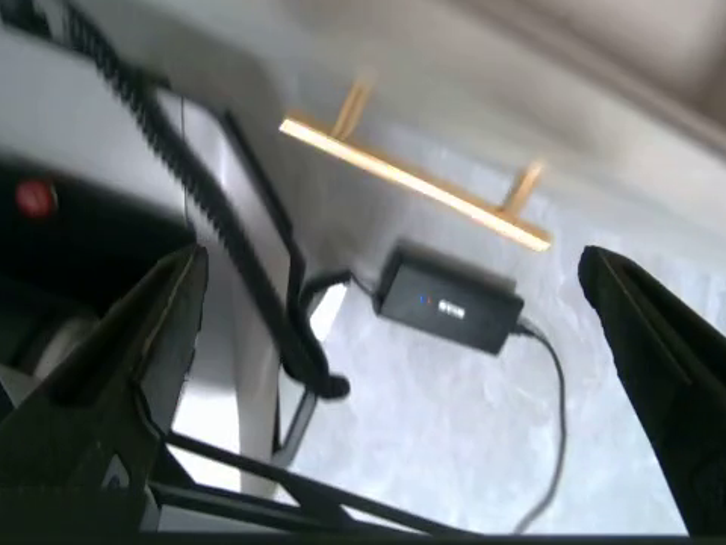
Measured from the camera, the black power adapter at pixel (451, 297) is 0.774 m away.
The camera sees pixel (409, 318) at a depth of 0.784 m.
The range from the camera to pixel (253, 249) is 0.470 m.
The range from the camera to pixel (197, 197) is 0.431 m.
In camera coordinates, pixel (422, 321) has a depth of 0.788 m.
